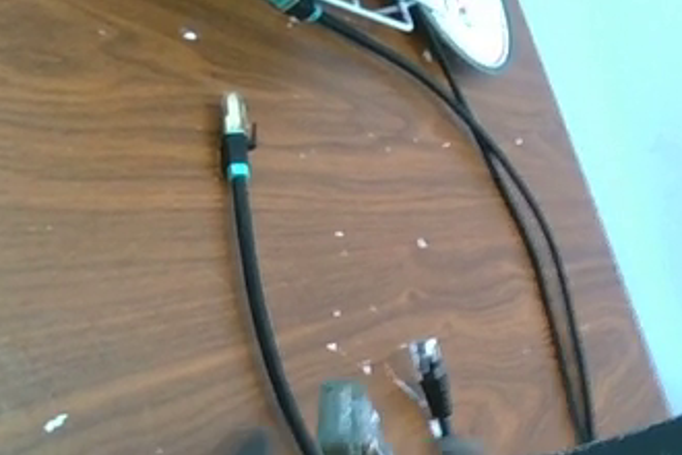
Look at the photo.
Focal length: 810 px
In this shot, the vertical image direction of the plug with respect to the teal boot is down.
compared to the teal boot, the plug is more to the right in this shot.
